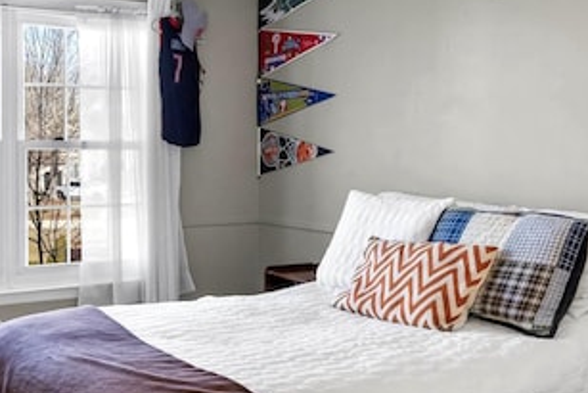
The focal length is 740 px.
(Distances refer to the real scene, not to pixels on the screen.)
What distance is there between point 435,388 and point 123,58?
266 cm

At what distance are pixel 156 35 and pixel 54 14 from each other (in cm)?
57

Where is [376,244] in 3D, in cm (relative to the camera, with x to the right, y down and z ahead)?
(32, 19, 302)

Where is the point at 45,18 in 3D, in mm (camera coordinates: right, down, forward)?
(-1346, -963, 3849)

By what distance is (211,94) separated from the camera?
4428 millimetres

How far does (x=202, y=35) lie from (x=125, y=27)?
51 centimetres

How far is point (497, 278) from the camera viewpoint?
2670 mm

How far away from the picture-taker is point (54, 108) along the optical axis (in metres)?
3.94

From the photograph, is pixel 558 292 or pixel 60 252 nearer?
pixel 558 292

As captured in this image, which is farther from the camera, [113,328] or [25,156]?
[25,156]

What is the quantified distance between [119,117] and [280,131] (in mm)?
985

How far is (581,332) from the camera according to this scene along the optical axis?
8.38 feet

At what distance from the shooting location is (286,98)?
441 centimetres

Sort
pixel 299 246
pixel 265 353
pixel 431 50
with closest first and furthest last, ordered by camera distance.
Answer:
pixel 265 353 → pixel 431 50 → pixel 299 246

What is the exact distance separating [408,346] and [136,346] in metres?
0.84

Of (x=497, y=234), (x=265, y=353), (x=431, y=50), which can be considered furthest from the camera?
(x=431, y=50)

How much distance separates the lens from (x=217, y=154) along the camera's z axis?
4484mm

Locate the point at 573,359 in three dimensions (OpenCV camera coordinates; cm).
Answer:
(85, 50, 242)

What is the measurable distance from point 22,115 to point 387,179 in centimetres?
194

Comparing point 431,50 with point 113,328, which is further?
point 431,50

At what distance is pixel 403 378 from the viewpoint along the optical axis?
2118 millimetres

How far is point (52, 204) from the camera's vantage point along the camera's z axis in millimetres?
3976

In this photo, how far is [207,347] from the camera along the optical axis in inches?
92.2
